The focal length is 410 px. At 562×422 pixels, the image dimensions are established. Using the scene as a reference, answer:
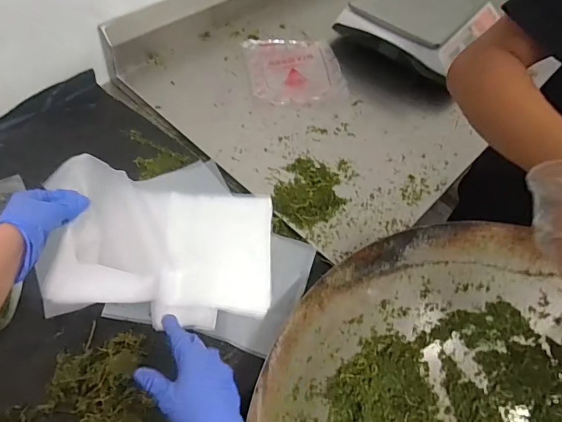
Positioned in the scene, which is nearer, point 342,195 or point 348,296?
point 348,296

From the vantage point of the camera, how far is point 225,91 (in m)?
0.90

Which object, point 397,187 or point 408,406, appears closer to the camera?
point 408,406

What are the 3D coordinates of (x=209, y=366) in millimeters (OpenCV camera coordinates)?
(-76, 165, 436)

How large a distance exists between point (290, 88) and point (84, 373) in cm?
68.5

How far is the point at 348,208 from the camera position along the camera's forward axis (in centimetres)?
76.6

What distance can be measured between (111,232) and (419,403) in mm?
570

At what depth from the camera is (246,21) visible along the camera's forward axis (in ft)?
3.59

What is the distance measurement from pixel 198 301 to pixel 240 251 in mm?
113

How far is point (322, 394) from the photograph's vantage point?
25.35 inches

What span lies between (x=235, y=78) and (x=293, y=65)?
144mm

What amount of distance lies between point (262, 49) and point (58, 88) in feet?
1.54

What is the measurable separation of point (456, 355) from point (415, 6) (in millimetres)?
788

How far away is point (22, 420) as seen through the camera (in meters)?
0.49

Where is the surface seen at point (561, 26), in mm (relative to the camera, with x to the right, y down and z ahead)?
(332, -220, 526)

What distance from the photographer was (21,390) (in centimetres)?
51.4

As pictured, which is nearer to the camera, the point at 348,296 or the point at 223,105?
the point at 348,296

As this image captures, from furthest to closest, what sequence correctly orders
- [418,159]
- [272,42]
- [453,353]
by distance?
[272,42], [418,159], [453,353]

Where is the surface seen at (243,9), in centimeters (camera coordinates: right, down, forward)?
(-10.2, -54.0, 110.4)

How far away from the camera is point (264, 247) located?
2.287ft

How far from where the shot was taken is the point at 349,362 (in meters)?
0.69

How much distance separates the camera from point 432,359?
761 mm

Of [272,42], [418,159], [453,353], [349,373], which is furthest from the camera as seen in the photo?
[272,42]
